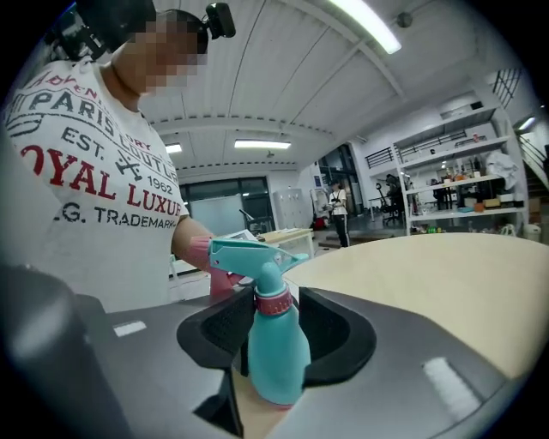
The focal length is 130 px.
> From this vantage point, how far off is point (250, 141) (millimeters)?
2141 millimeters.
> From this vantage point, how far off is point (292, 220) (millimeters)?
3851 millimeters.
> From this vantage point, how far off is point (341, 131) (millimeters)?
2555 millimeters.
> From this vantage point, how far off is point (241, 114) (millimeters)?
1810 millimeters.
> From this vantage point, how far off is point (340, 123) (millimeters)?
2338 millimeters.
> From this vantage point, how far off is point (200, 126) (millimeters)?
1637 millimeters.
